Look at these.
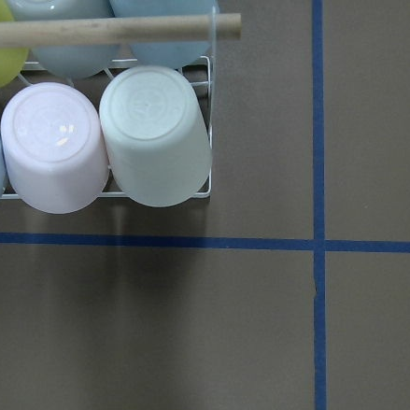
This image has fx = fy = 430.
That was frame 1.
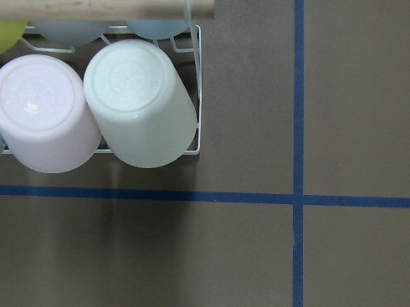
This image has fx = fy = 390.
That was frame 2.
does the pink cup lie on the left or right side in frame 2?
left
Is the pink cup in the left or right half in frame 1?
left
